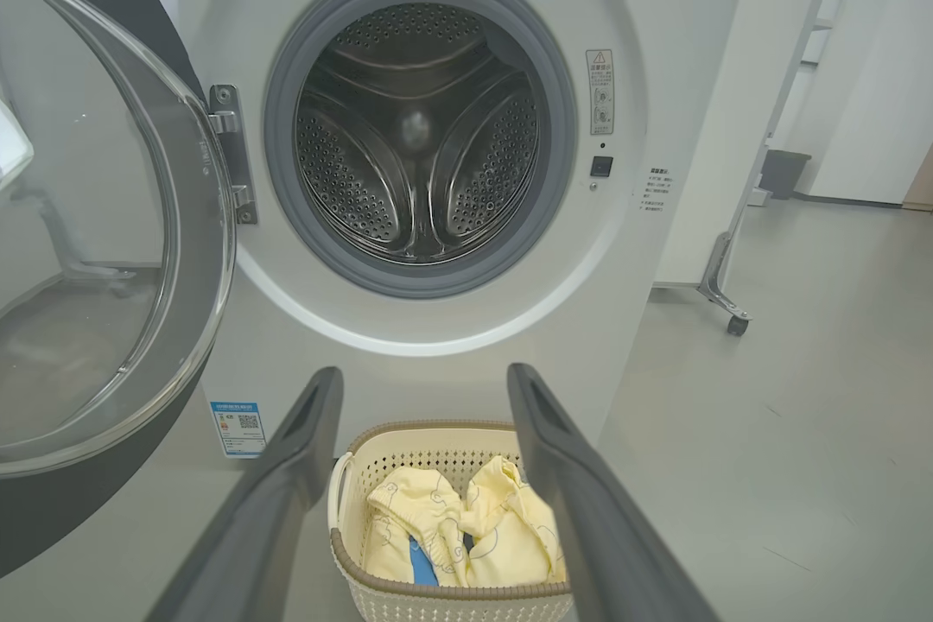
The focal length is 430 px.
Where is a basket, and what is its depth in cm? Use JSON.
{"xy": [445, 446], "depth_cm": 57.2}
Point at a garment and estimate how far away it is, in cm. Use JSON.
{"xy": [414, 499], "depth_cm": 52.5}
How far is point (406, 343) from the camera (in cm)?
56.5
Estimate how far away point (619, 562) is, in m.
0.06
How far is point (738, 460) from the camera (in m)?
0.73
